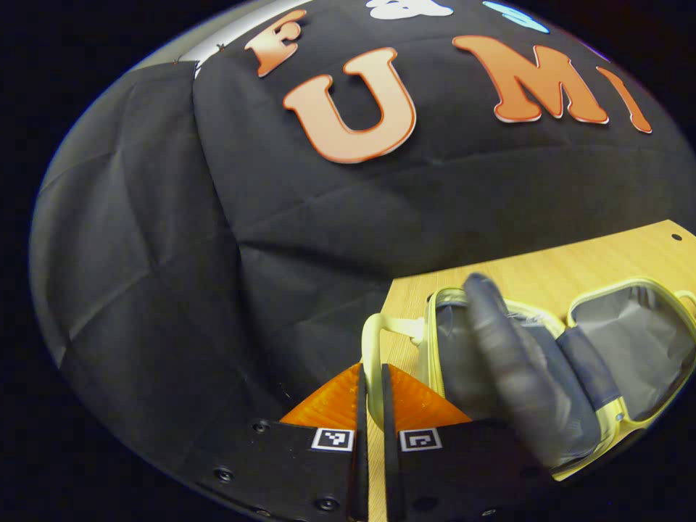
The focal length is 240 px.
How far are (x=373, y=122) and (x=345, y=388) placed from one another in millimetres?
515

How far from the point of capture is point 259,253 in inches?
24.92

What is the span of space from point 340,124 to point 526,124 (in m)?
0.42

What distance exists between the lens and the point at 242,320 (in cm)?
55.6

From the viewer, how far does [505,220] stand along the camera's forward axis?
46.6 centimetres

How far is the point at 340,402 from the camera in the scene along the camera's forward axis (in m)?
0.09

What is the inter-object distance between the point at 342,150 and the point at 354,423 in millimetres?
520

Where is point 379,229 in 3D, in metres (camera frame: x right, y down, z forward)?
(0.080, -0.092, 0.581)

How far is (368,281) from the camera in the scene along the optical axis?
0.65 meters

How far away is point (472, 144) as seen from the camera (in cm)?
39.8

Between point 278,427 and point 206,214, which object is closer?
point 278,427

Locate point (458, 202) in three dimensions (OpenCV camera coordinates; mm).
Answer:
(263, -162, 492)

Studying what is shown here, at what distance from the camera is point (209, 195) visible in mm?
568

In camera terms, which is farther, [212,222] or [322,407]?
[212,222]

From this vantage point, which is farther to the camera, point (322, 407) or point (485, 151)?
point (485, 151)

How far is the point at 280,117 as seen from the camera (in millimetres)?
431

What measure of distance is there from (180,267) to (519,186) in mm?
825
